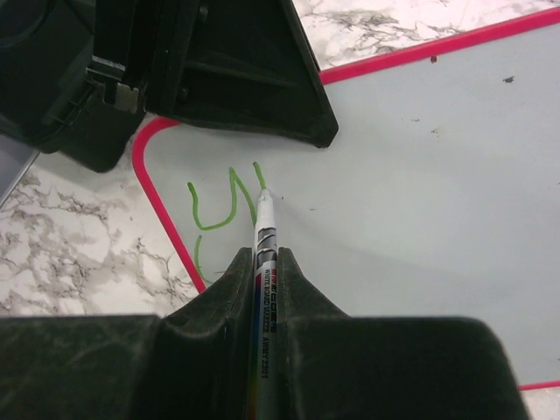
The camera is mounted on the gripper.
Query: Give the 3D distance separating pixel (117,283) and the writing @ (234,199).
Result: Straight-line distance, pixel (117,283) to the writing @ (234,199): 30.2 centimetres.
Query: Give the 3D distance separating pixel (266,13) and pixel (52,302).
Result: Straight-line distance, pixel (266,13) to pixel (52,302): 45.1 centimetres.
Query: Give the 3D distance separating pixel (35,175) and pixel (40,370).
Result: Straight-line distance, pixel (35,175) to pixel (40,370): 59.6 centimetres.
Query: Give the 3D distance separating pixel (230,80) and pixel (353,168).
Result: Straight-line distance, pixel (230,80) to pixel (353,168): 7.7 centimetres.
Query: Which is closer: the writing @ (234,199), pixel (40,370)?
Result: Comparing the writing @ (234,199) and pixel (40,370), the smaller distance from the camera belongs to pixel (40,370).
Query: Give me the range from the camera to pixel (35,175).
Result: The distance from the camera to pixel (35,175) is 51.1 centimetres.
